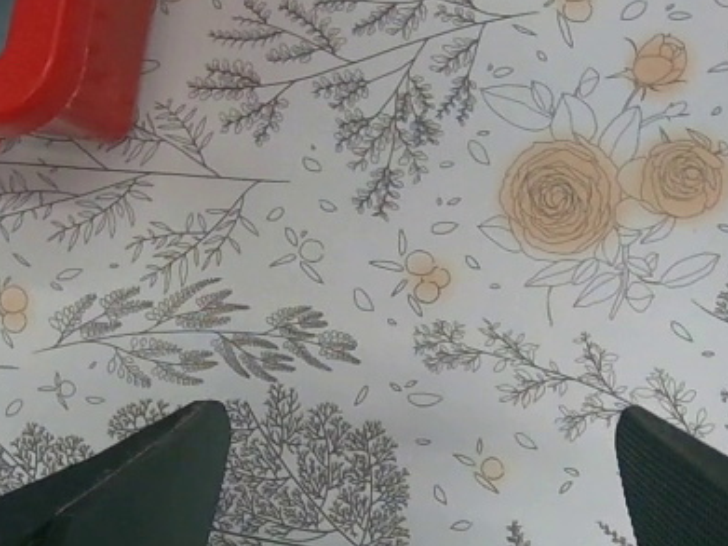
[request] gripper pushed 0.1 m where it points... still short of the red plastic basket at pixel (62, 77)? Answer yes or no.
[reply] No
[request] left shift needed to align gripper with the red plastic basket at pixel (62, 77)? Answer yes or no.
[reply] Yes
